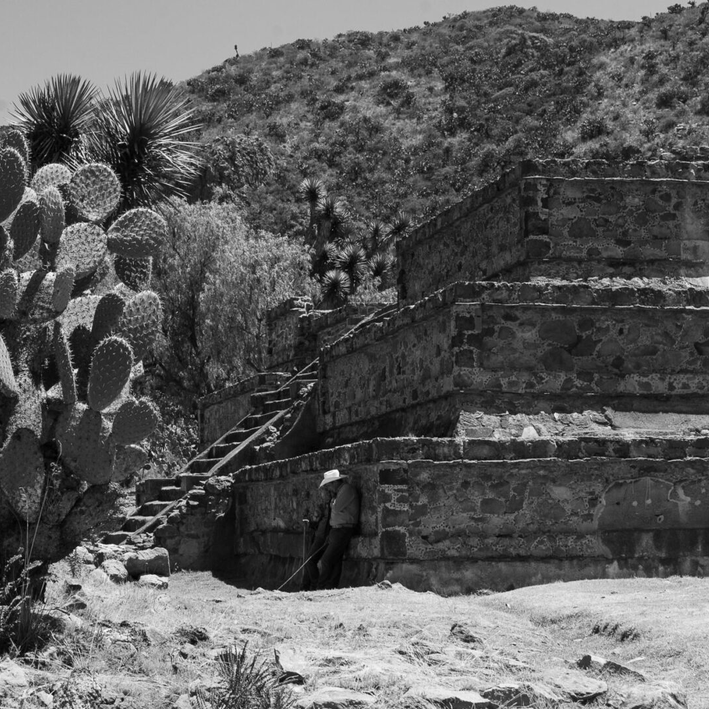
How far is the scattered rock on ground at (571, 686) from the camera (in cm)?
591.0
